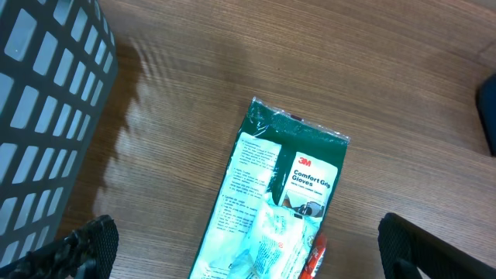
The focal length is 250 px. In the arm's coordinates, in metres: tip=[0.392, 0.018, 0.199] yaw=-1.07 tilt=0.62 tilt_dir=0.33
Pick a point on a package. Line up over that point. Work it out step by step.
Package: pixel (276, 244)
Going straight down, the gripper lands at: (226, 194)
Gap right in the image ~ 0.052 m
Gap up in the image ~ -0.049 m
Image right, in the arm's axes = (cos(yaw), sin(yaw)) = (cos(-1.07), sin(-1.07)) = (0.480, -0.877)
Image up, in the arm's axes = (-sin(yaw), cos(yaw)) = (0.877, 0.480)
Move = gap right * image right + gap up * image up = 0.052 * (0.480, -0.877) + (-0.049) * (0.877, 0.480) = (-0.018, -0.069) m
Target = tip + move = (0.392, 0.018) + (-0.018, -0.069) = (0.374, -0.051) m
Distance to move = sqrt((-0.018)**2 + (-0.069)**2) = 0.071 m
Lined up before moving (within 0.02 m)? 0.071 >= 0.02, so no
